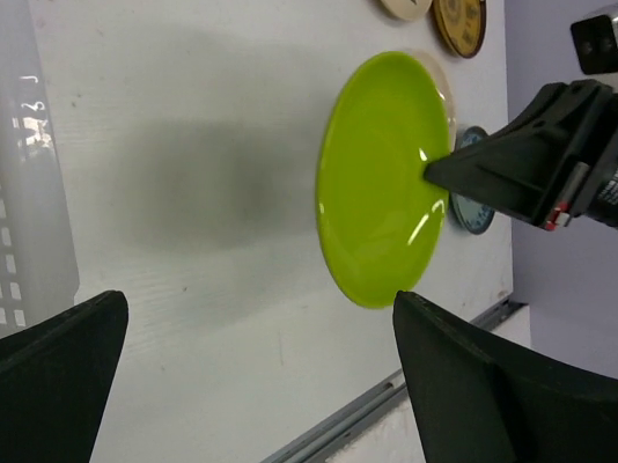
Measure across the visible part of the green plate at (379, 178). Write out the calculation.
Actual span ≈ 15.1 cm
Opposite edges: (371, 308), (394, 51)
Apparent span = √((394 − 371)² + (308 − 51)²) = 258 px
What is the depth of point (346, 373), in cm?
45.8
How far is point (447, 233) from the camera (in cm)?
60.0
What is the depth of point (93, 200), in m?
0.271
